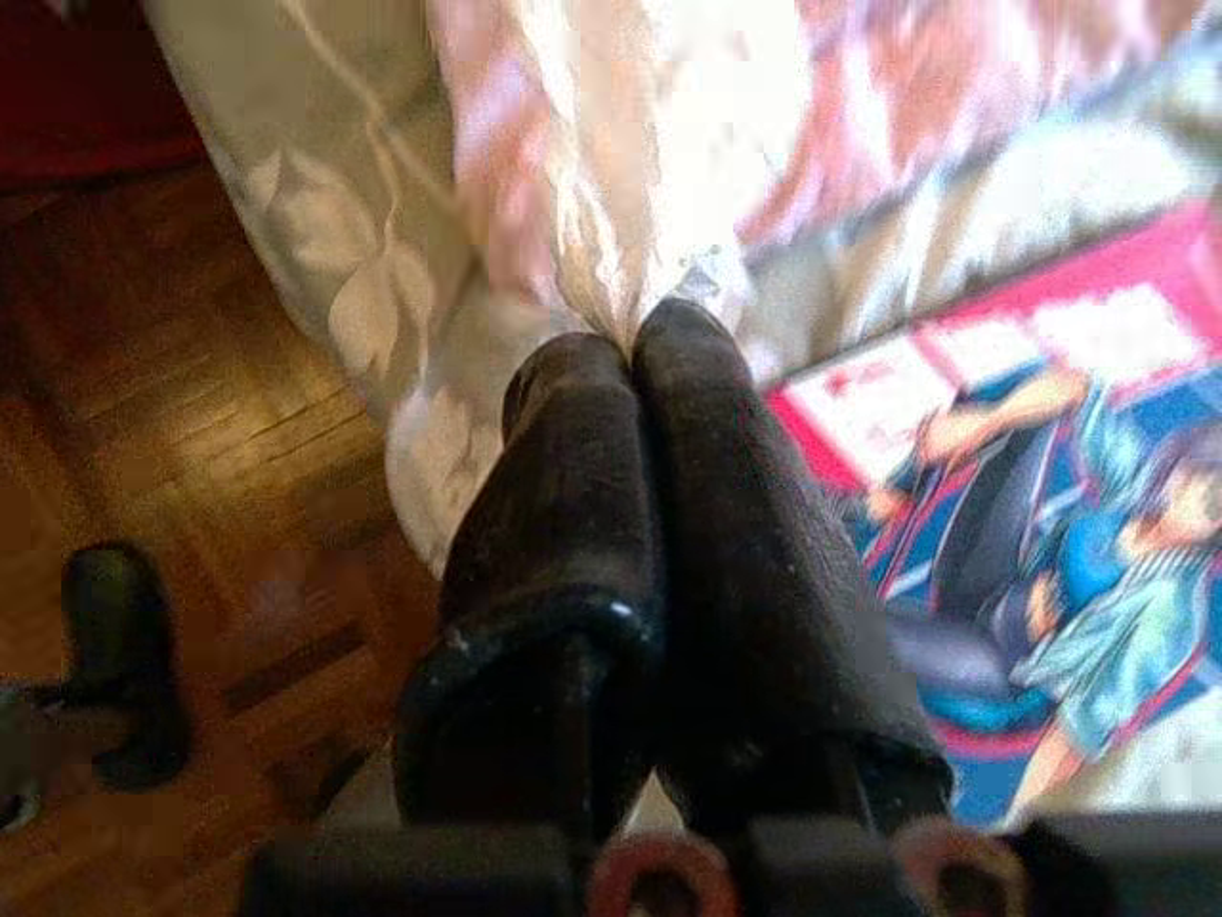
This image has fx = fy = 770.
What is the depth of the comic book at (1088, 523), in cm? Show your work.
True span ≈ 14.0 cm
Opposite edges: (985, 294), (1173, 710)
Apparent span = √((1173 - 985)² + (710 - 294)²) = 457 px
Distance from the camera = focal length · true span / apparent span = 770 · 14.0 / 457 = 23.6 cm
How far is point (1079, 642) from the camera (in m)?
0.228
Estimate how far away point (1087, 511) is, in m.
0.231
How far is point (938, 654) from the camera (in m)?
0.222
